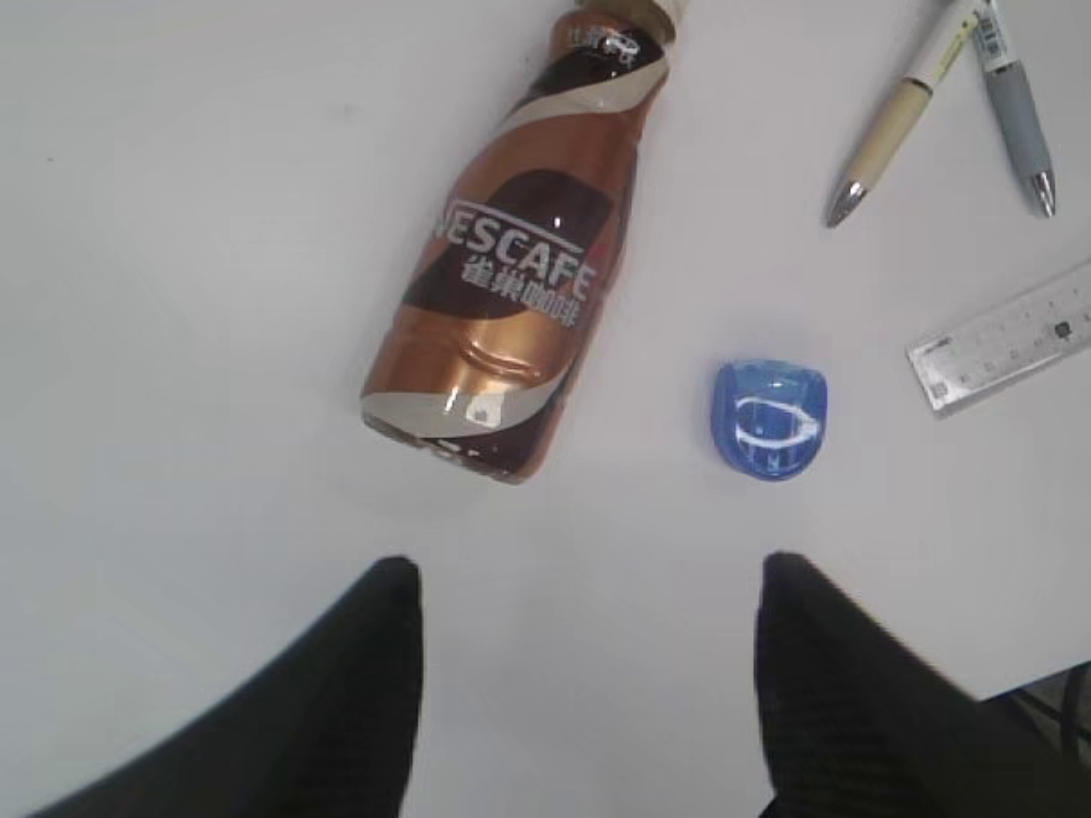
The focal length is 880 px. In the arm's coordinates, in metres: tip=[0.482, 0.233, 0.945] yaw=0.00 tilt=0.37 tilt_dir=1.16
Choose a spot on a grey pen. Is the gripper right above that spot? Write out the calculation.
Grey pen: at (1007, 79)
Going straight down, the gripper lands at: (513, 482)
Offset right in the picture ~ 0.176 m
Offset up in the picture ~ 0.135 m
Picture right, in the arm's axes = (cos(yaw), sin(yaw)) = (cos(0.00), sin(0.00)) = (1.000, 0.000)
Picture up, in the arm's axes = (-sin(yaw), cos(yaw)) = (0.000, 1.000)
Move = offset right * picture right + offset up * picture up = 0.176 * (1.000, 0.000) + 0.135 * (0.000, 1.000) = (0.176, 0.135) m
New position = tip + move = (0.482, 0.233) + (0.176, 0.135) = (0.658, 0.368) m
Length of the move = sqrt(0.176**2 + 0.135**2) = 0.222 m
Lined up (within 0.02 m)? 0.222 >= 0.02, so no
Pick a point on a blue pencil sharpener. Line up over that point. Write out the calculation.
Blue pencil sharpener: at (772, 406)
Going straight down, the gripper lands at: (513, 482)
Offset right in the picture ~ 0.089 m
Offset up in the picture ~ 0.021 m
Picture right, in the arm's axes = (cos(yaw), sin(yaw)) = (cos(0.00), sin(0.00)) = (1.000, 0.000)
Picture up, in the arm's axes = (-sin(yaw), cos(yaw)) = (0.000, 1.000)
Move = offset right * picture right + offset up * picture up = 0.089 * (1.000, 0.000) + 0.021 * (0.000, 1.000) = (0.089, 0.021) m
New position = tip + move = (0.482, 0.233) + (0.089, 0.021) = (0.571, 0.254) m
Length of the move = sqrt(0.089**2 + 0.021**2) = 0.091 m
Lined up to begin with (within 0.02 m)? 0.091 >= 0.02, so no
